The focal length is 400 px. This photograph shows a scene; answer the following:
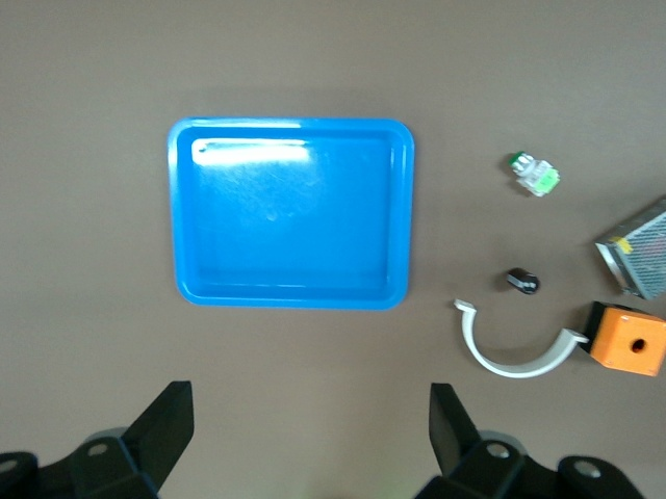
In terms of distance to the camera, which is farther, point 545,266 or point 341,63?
point 545,266

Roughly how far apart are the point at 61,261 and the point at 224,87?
1.190 ft

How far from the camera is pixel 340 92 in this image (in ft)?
1.80

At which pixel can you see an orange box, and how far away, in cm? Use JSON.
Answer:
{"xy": [628, 337], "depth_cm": 54.1}

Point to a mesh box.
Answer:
[636,251]

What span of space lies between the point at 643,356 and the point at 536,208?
0.805ft

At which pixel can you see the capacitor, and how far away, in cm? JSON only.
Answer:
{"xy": [523, 281], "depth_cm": 55.3}

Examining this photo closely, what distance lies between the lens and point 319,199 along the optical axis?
579 mm

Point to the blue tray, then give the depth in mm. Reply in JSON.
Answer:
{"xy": [400, 224], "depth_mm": 561}

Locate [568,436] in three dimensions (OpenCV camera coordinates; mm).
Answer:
(375, 294, 645)

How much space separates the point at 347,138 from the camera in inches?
22.03

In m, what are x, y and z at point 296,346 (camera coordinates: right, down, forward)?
(-0.063, 0.144, 0.627)

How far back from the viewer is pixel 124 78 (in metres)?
0.55

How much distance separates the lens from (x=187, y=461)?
67.6 cm

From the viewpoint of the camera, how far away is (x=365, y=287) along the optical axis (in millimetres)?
603

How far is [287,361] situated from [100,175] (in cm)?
39.2

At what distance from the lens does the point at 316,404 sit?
64.7 cm

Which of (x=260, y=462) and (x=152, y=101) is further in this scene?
(x=260, y=462)

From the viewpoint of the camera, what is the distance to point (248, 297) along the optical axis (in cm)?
58.7

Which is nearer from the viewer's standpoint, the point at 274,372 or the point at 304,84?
the point at 304,84

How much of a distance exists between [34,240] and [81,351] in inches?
7.37
